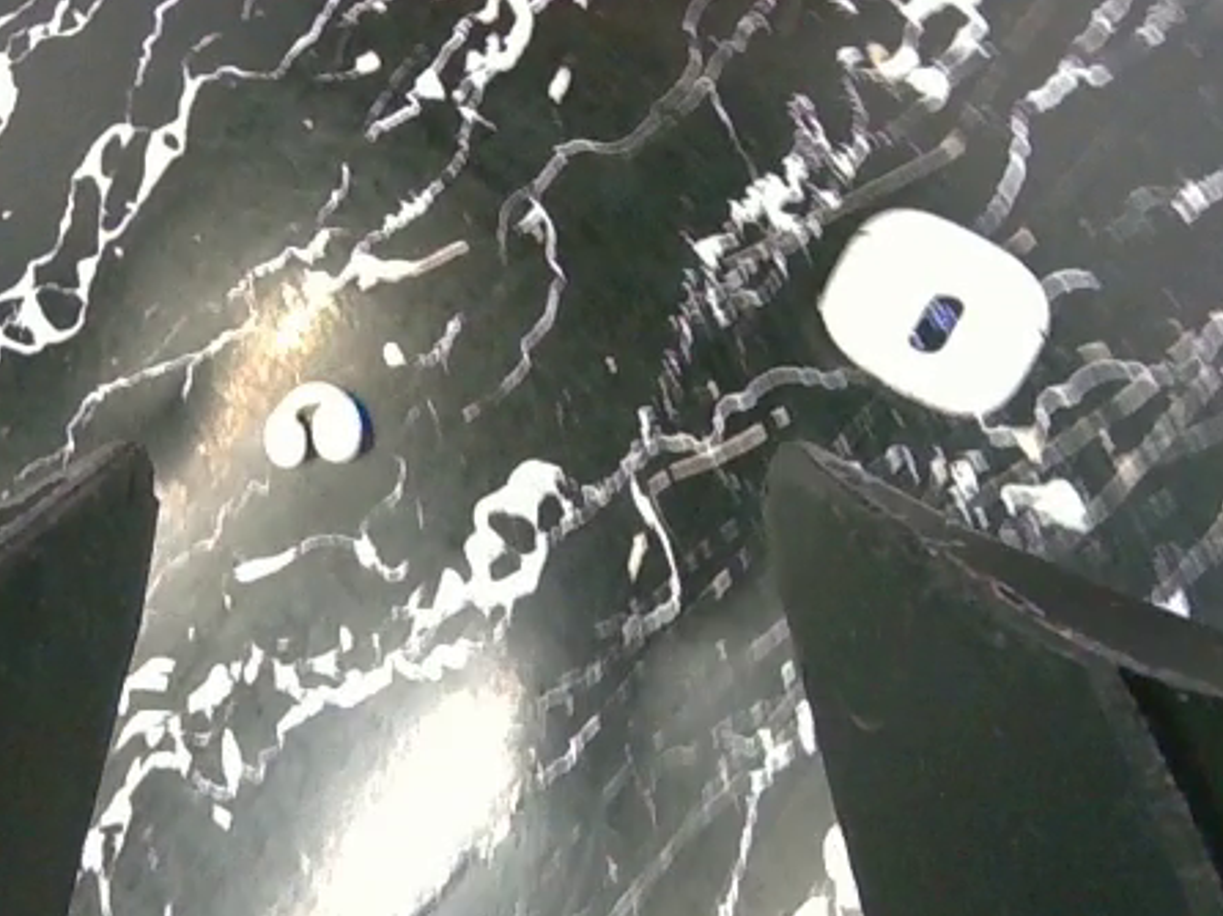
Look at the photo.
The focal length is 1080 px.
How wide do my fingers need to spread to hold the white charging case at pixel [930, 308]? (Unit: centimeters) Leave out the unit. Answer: 5.6
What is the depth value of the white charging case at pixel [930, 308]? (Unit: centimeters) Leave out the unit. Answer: 28.3
